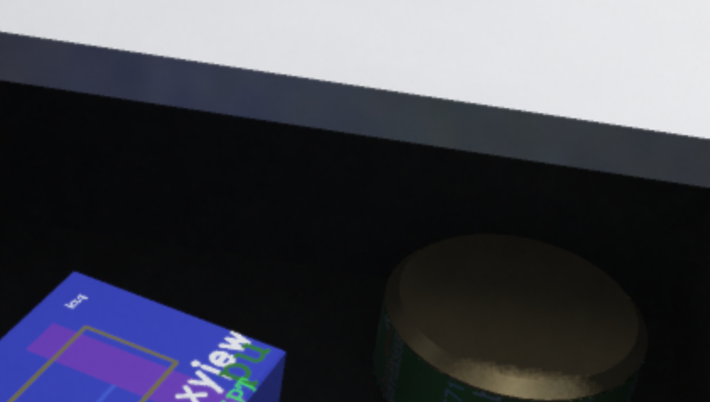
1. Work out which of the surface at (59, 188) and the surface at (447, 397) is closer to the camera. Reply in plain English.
The surface at (447, 397) is the nearer one.
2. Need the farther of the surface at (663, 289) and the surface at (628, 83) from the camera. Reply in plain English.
Probably the surface at (663, 289).
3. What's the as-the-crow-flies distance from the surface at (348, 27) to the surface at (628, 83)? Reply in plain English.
The distance is about 3.3in.
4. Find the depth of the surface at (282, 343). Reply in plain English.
Roughly 19.8in from the viewpoint.
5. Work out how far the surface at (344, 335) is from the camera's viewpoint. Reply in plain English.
20.1in or so.
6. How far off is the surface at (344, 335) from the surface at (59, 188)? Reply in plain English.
Just about 4.5in.
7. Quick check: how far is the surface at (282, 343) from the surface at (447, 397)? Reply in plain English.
I'd say 2.8in.
